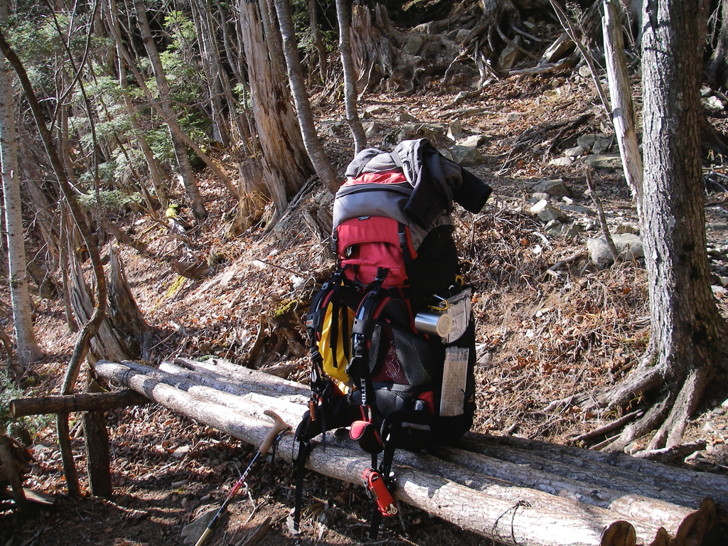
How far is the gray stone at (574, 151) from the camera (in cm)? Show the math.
Opposite edges: (565, 154), (585, 149)
Physical span ≈ 34.9 cm
Apparent span = √((585 - 565)² + (154 - 149)²) = 21 px
Focal length ≈ 500 px
Distance = focal length × physical span / apparent span = 500 × 34.9 / 21 = 831.0 cm
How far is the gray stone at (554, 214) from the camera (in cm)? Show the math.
Opposite edges: (543, 208), (565, 221)
Physical span ≈ 32.5 cm
Apparent span = √((565 - 543)² + (221 - 208)²) = 26 px
Distance = focal length × physical span / apparent span = 500 × 32.5 / 26 = 625.0 cm
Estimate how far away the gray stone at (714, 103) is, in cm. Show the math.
Opposite edges: (701, 98), (726, 108)
Physical span ≈ 43.5 cm
Apparent span = √((726 - 701)² + (108 - 98)²) = 27 px
Distance = focal length × physical span / apparent span = 500 × 43.5 / 27 = 805.6 cm
